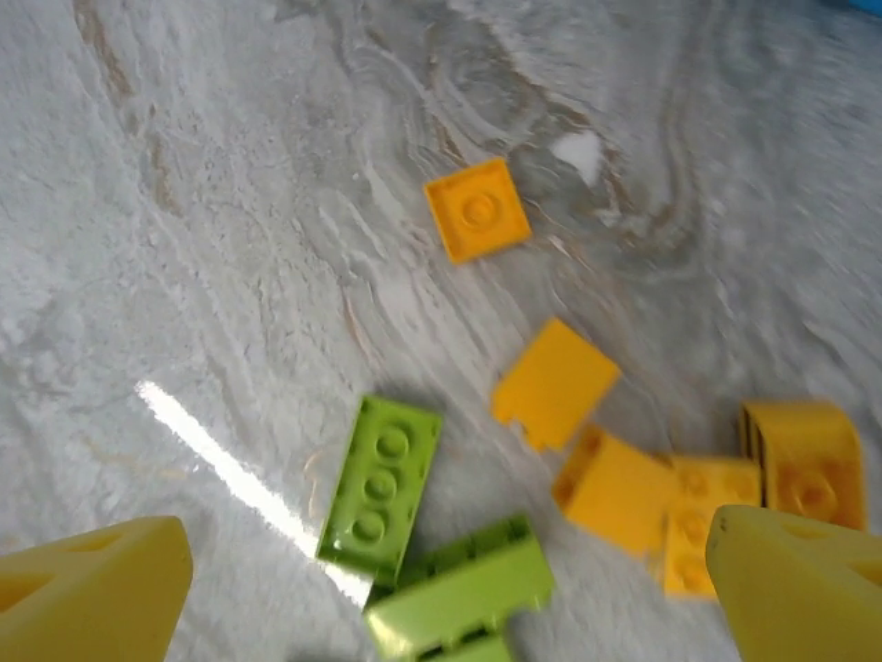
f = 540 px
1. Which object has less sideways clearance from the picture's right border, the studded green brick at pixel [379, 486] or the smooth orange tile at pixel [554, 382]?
the smooth orange tile
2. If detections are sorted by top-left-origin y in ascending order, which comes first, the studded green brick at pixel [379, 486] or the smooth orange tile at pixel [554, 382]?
the smooth orange tile
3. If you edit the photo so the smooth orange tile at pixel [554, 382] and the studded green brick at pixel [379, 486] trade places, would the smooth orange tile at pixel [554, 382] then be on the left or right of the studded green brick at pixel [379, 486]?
left
